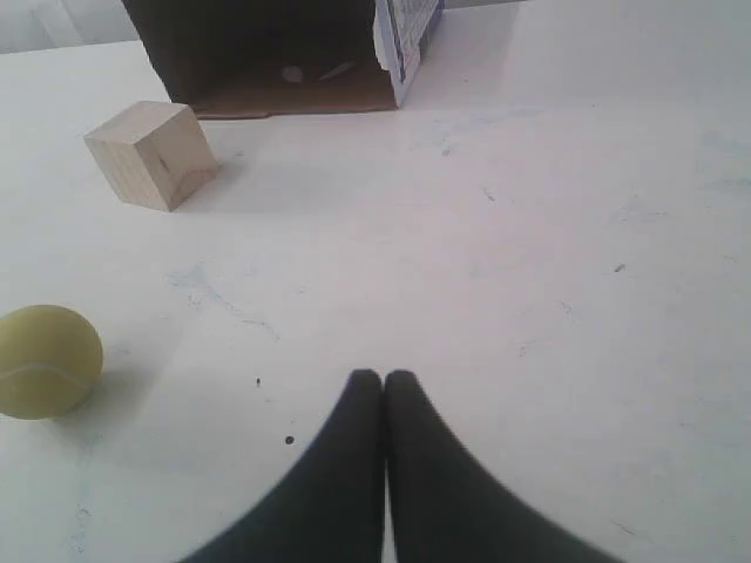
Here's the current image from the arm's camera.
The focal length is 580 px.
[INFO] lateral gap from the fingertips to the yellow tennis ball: 0.156 m to the left
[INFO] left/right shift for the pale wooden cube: 0.163 m to the left
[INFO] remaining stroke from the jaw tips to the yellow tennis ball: 0.147 m
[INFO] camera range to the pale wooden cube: 0.436 m
